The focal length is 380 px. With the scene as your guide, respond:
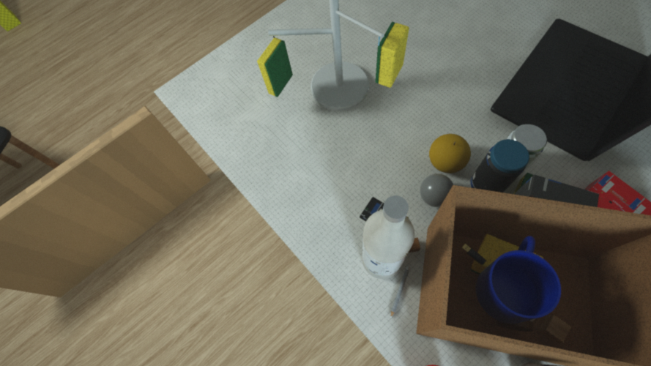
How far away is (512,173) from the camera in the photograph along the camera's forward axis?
650 millimetres

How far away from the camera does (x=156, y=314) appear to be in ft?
5.13

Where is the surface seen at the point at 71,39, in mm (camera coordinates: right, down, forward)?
(-1507, -853, 2241)

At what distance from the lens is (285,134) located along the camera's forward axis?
0.86 metres

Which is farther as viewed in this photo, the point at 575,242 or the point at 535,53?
the point at 535,53

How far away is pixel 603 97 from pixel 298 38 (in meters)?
0.72

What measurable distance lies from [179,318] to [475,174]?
4.383 feet

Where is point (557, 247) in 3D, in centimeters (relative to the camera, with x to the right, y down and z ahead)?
(42.2, 11.8, 68.2)

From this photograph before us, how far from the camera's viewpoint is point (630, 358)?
551 mm

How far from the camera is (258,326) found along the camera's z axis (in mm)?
1512

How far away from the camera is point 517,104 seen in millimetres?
833

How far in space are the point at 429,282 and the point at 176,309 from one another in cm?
128.6

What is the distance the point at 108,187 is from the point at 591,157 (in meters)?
1.46

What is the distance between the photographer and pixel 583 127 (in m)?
0.80

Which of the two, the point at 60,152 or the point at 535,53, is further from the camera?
the point at 60,152

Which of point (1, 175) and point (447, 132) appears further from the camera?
point (1, 175)

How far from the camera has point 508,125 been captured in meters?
0.83
